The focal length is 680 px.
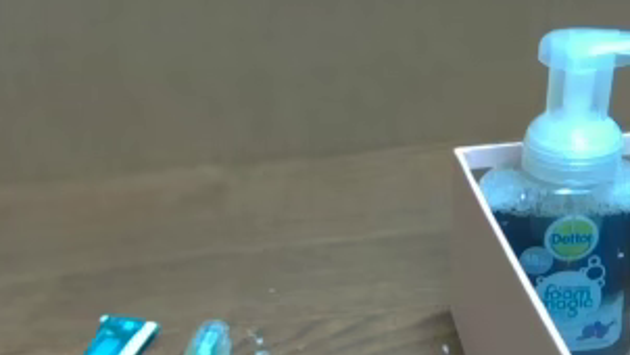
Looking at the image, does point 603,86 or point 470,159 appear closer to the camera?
point 603,86

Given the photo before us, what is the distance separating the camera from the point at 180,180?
0.599 metres

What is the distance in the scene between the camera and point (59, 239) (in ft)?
1.694

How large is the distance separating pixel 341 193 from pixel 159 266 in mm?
158

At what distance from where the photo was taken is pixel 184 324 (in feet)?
1.325

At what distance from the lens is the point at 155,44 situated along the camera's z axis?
57.9cm

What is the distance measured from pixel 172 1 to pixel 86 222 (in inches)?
7.48

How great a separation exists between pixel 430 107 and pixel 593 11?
0.514ft

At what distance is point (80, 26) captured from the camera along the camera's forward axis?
1.870ft

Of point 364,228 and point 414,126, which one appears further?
point 414,126

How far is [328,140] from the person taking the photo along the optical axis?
0.621m

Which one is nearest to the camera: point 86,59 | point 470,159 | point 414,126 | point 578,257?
point 578,257

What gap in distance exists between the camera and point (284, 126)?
614mm

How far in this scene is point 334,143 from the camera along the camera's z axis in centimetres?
62.2

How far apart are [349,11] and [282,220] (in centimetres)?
18.6

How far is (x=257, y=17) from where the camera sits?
22.56 inches

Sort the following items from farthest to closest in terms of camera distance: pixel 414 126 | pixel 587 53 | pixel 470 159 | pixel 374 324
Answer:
pixel 414 126, pixel 374 324, pixel 470 159, pixel 587 53

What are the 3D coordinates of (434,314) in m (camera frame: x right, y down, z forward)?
(0.071, 0.080, 0.391)

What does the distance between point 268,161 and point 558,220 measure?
351mm

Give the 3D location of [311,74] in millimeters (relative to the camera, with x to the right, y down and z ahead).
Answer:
(-2, -87, 594)

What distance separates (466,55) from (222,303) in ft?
1.033

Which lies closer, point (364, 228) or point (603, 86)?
point (603, 86)

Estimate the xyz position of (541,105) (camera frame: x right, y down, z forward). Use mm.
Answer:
(205, -64, 616)
